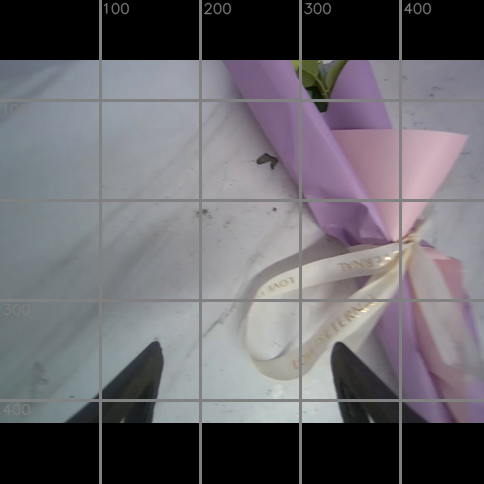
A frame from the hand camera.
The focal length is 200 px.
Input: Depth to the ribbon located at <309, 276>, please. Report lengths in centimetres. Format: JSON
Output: {"result_cm": 25.4}
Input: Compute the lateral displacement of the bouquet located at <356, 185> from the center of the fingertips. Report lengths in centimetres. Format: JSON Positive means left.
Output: {"left_cm": -10.9}
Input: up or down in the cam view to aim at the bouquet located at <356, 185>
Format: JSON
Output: {"result": "up"}
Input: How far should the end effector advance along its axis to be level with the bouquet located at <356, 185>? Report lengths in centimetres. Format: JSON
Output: {"result_cm": 13.9}
